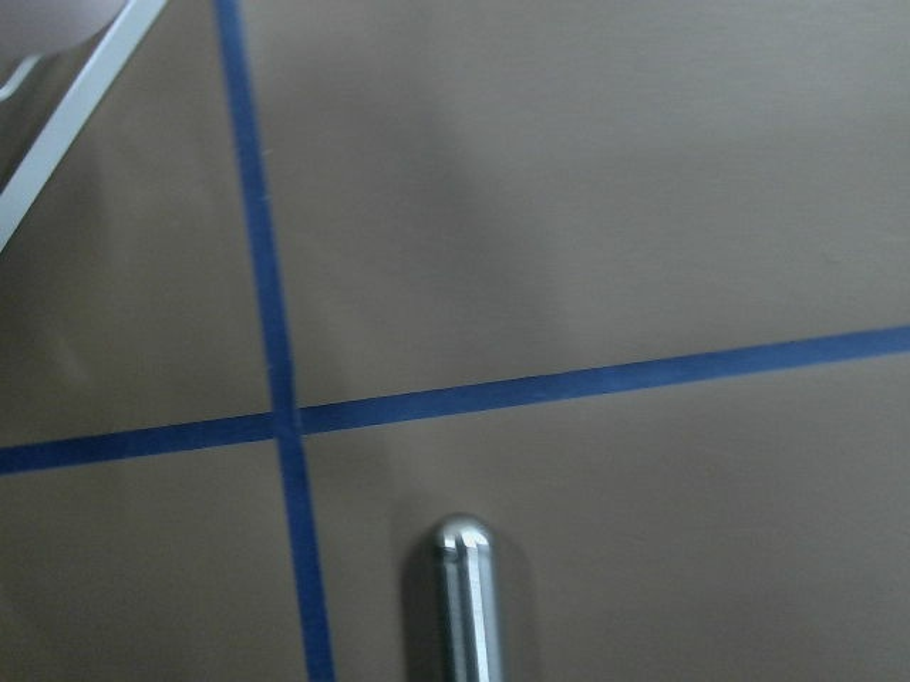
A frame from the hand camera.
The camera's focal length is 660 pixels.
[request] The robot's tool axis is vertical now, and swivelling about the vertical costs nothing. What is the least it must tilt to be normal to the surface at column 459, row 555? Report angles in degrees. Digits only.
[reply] 9
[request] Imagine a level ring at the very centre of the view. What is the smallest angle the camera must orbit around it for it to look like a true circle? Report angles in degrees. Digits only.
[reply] 4
